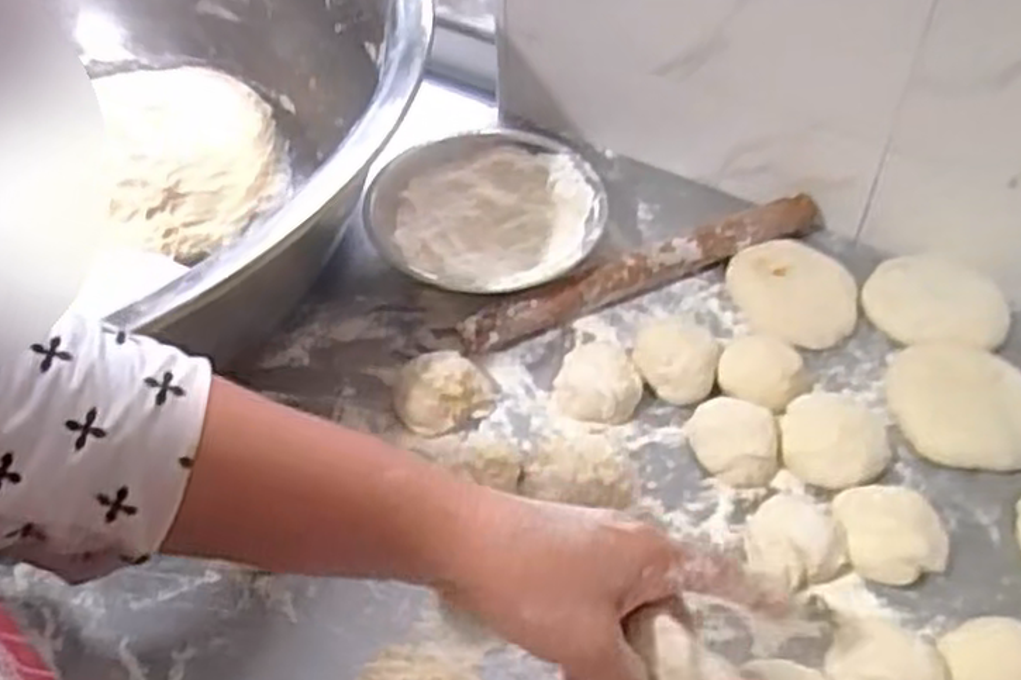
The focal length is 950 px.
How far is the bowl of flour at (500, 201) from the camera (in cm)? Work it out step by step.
Opposite edges: (362, 212), (608, 212)
Physical size ≈ 18.6 cm
Size in pixels = 608 - 362 = 246 px
Distance = focal length × physical size / size in pixels = 950 × 18.6 / 246 = 71.8 cm
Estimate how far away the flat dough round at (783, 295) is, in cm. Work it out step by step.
Opposite edges: (727, 293), (858, 293)
Physical size ≈ 9.5 cm
Size in pixels = 858 - 727 = 131 px
Distance = focal length × physical size / size in pixels = 950 × 9.5 / 131 = 68.9 cm
